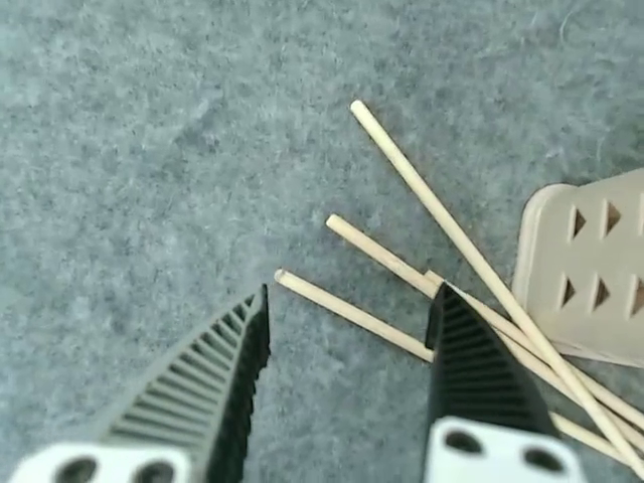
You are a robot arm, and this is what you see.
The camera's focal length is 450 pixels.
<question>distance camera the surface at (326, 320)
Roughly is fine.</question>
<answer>0.18 metres</answer>
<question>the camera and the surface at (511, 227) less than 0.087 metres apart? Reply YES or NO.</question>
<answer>NO</answer>
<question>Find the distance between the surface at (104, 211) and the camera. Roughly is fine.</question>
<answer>0.18 metres</answer>
